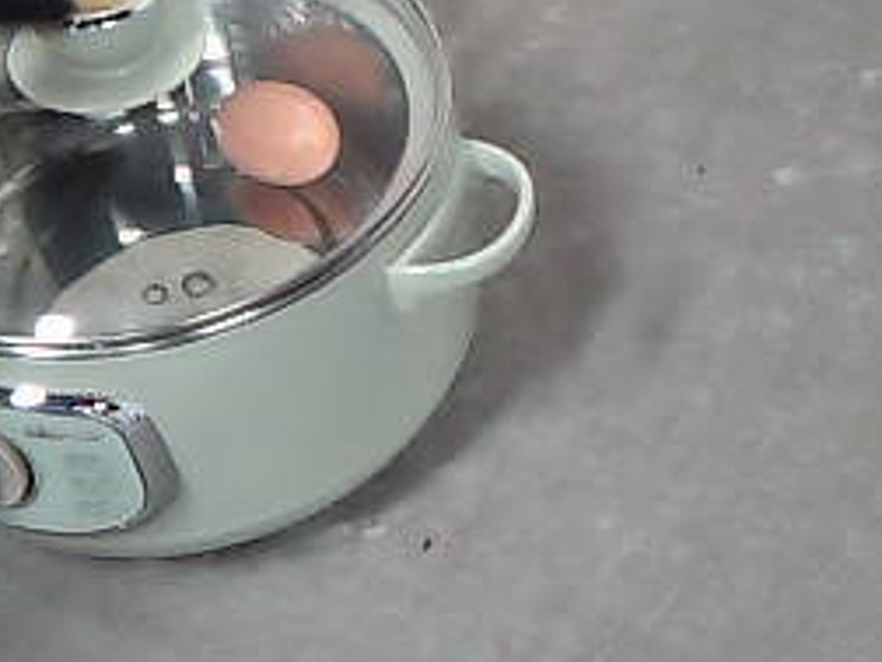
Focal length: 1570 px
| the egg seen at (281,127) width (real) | 5.2 cm |
